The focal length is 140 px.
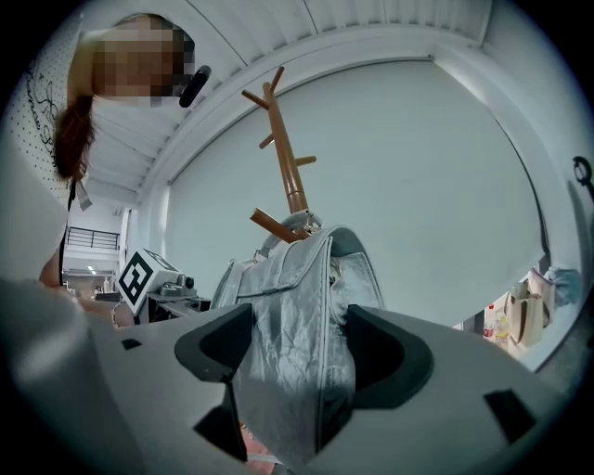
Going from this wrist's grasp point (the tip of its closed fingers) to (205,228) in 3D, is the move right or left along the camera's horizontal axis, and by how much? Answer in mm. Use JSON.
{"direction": "left", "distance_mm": 760}

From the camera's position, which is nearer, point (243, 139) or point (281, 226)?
point (281, 226)

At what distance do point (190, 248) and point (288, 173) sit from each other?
1.33 m

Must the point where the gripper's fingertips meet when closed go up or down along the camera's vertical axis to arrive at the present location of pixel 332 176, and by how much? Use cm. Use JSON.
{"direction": "up", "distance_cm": 36.6}

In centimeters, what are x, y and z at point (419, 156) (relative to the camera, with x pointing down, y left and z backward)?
(-41.1, -62.9, -52.8)

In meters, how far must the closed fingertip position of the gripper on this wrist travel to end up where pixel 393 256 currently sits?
0.62

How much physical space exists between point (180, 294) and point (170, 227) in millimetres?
1842

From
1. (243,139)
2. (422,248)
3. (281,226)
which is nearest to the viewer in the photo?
(281,226)

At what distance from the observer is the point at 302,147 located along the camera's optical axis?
2.597ft

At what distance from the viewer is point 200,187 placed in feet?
3.86

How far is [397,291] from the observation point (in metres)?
0.52

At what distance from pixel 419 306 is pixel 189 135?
2.41 meters

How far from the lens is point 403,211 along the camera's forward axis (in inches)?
21.51

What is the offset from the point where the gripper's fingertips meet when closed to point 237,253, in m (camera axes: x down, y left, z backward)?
(0.066, 0.390, -0.772)

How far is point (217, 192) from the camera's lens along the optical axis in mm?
1043

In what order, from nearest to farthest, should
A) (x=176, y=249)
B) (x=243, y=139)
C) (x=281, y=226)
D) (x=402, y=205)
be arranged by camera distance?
(x=281, y=226) < (x=402, y=205) < (x=243, y=139) < (x=176, y=249)

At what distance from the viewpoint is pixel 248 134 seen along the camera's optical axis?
1.01 m

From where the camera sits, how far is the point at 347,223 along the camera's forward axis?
640 mm

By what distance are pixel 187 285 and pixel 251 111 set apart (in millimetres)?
1572

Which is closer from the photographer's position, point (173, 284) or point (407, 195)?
point (173, 284)

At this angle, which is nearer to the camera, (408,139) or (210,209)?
(408,139)

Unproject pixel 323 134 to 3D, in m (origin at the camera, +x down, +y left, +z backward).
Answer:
(-0.622, -0.161, -0.747)

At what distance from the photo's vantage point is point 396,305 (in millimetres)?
510

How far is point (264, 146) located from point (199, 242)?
1094 millimetres

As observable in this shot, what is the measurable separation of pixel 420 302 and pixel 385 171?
2.116 feet

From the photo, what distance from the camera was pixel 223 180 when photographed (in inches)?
40.78

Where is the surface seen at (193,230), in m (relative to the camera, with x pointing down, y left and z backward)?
(-0.049, 0.963, -1.126)
